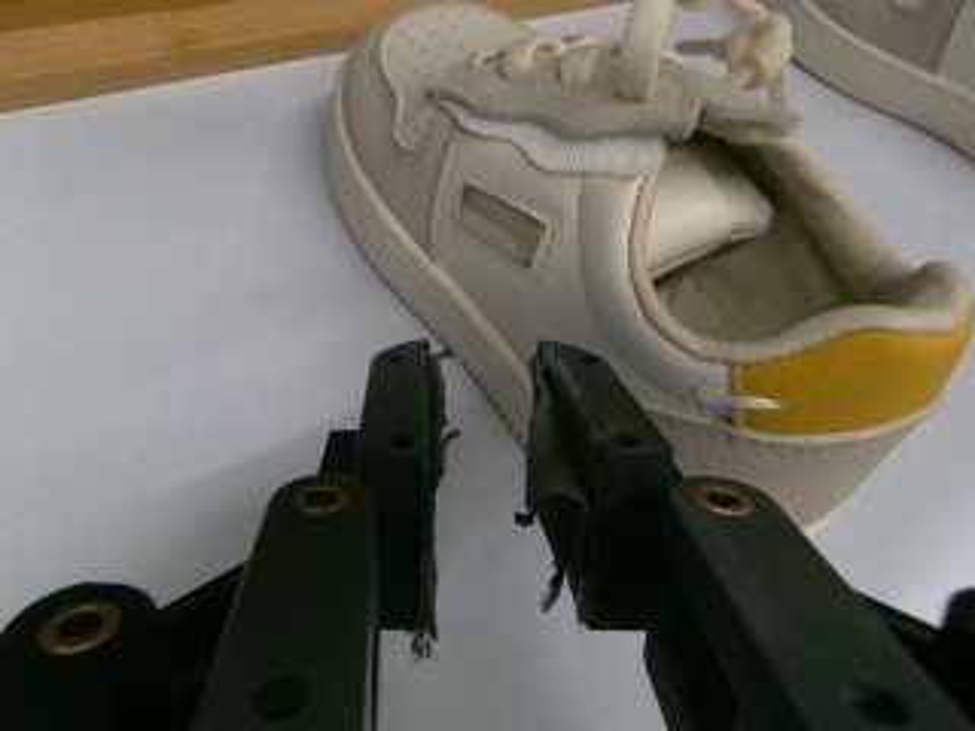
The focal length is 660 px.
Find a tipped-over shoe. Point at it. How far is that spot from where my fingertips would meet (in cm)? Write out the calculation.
Where the fingertips would meet: pixel (483, 409), depth: about 11.4 cm
Tipped-over shoe: pixel (589, 205), depth: about 11.4 cm
Ahead = object depth - fingertip depth = 11.4 - 11.4 = 0.0 cm
Right of the fingertips: about 1.9 cm
Down from the fingertips: about -3.5 cm
Distance = sqrt(ahead^2 + right^2 + down^2) = sqrt(0.0^2 + 1.9^2 + (-3.5)^2) = 4.0 cm
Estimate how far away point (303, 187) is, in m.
0.183
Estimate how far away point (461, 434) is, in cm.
15.2
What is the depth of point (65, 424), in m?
0.137
